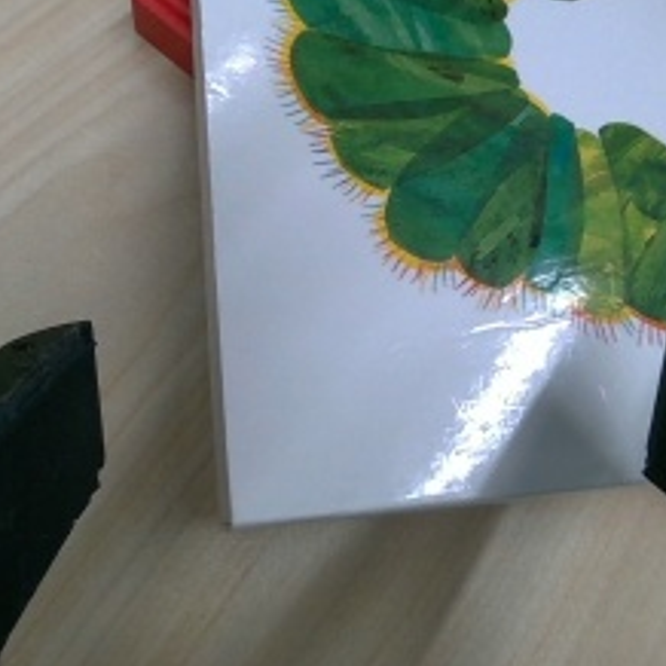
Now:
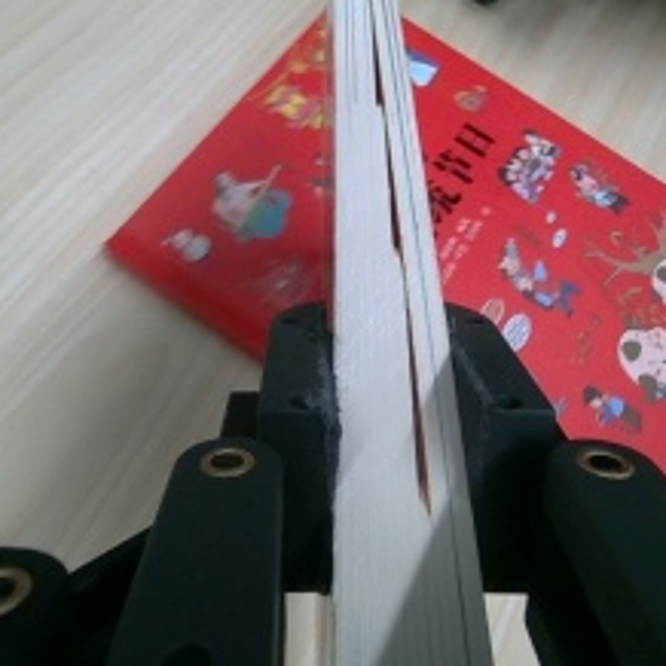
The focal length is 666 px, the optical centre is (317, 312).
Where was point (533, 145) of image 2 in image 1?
out of view
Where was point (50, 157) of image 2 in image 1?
out of view
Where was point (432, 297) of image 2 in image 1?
moved
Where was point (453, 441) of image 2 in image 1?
moved
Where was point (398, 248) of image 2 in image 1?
moved
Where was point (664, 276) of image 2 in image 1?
out of view
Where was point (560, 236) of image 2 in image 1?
out of view
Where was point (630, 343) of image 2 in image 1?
out of view
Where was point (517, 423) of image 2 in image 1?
on the gripper
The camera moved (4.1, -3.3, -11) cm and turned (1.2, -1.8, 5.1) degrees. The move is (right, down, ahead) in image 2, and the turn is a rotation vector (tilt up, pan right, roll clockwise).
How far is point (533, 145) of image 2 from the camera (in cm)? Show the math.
In image 1: out of view, so can't triangulate
Estimated depth ≈ 29.2 cm
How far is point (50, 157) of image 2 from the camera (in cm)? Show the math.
In image 1: out of view, so can't triangulate
Estimated depth ≈ 26.3 cm
